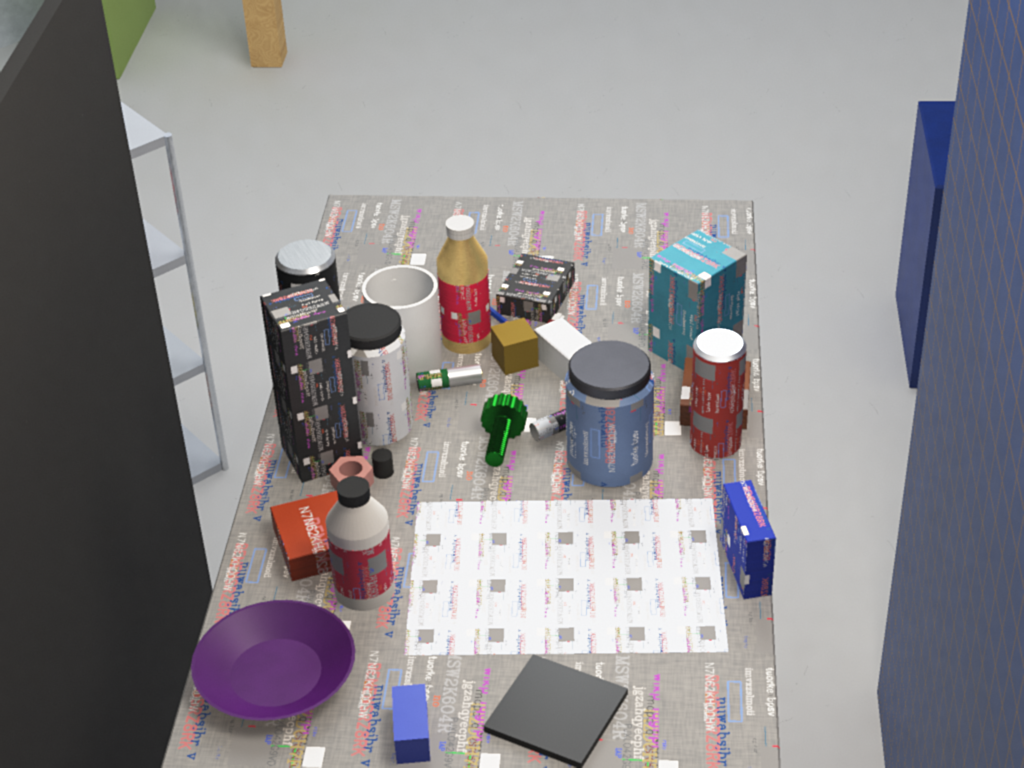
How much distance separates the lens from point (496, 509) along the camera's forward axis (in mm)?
1826

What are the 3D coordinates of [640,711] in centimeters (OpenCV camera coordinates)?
(11.4, 29.0, 161.0)

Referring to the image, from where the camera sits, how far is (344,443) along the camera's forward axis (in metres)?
1.861

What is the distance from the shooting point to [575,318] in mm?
2078

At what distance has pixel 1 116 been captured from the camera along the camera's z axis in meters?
1.855

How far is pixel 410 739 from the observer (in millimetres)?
1554

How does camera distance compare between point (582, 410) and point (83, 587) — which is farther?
point (83, 587)

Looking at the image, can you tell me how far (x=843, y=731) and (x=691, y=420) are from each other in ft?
3.457

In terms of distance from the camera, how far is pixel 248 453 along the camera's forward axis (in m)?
3.308

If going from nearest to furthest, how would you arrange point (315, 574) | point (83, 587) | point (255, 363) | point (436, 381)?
point (315, 574), point (436, 381), point (83, 587), point (255, 363)

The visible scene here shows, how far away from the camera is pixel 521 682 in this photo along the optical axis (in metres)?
1.631

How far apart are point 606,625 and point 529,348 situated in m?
0.402

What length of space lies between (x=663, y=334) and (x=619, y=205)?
0.321 meters

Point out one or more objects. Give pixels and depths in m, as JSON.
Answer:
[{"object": "bottle", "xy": [360, 547], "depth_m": 1.670}, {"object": "cap", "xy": [382, 463], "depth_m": 1.855}]

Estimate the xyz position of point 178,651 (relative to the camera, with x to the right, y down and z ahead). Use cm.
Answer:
(-47.6, 38.1, 259.0)

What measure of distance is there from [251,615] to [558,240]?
710mm

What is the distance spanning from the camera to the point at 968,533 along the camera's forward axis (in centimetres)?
201.1

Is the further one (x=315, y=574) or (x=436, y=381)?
(x=436, y=381)
